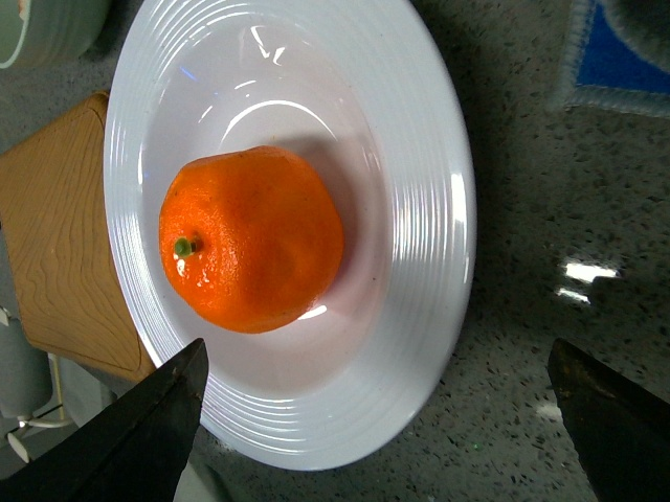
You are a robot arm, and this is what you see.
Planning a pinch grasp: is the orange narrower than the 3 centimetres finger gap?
No
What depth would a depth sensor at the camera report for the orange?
13.6 centimetres
